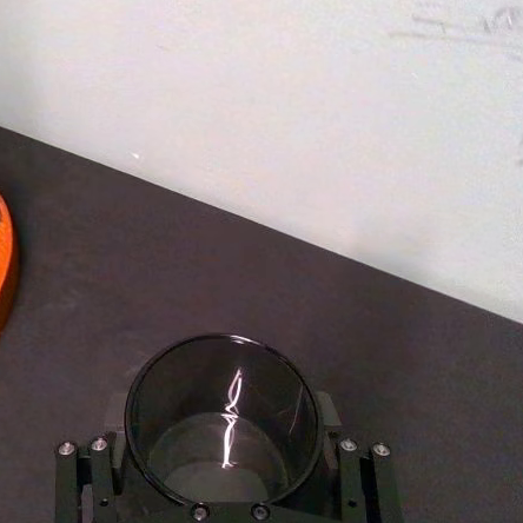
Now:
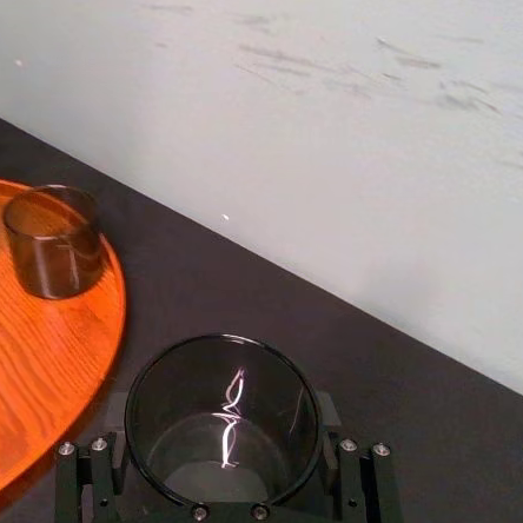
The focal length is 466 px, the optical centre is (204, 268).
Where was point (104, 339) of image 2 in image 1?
out of view
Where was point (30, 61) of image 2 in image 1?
out of view
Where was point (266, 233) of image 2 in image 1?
[177, 165]
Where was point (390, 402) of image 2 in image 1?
[310, 321]
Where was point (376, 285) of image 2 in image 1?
[294, 203]
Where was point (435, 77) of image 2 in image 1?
out of view
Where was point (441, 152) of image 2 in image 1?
[332, 34]
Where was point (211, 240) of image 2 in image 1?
[120, 181]
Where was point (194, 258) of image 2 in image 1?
[101, 201]
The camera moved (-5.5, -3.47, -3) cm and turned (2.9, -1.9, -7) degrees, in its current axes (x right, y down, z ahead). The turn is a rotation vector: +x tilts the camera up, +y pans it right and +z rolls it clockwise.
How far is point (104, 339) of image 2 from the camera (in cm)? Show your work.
In image 1: out of view, so can't triangulate
Depth ≈ 31.8 cm
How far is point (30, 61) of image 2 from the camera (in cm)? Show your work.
In image 1: out of view, so can't triangulate
Depth ≈ 50.7 cm
